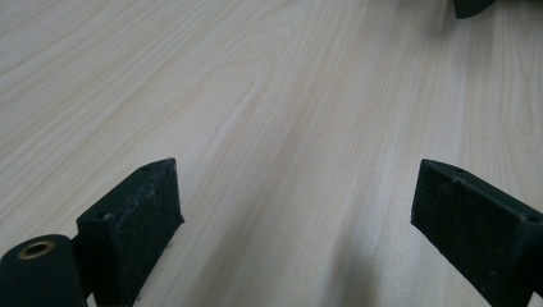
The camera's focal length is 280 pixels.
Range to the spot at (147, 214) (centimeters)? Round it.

7

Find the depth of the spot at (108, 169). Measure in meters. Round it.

0.14

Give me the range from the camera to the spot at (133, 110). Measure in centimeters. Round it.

16

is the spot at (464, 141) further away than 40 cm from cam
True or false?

false

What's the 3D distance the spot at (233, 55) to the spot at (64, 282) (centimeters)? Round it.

16

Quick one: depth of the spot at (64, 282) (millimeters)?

50

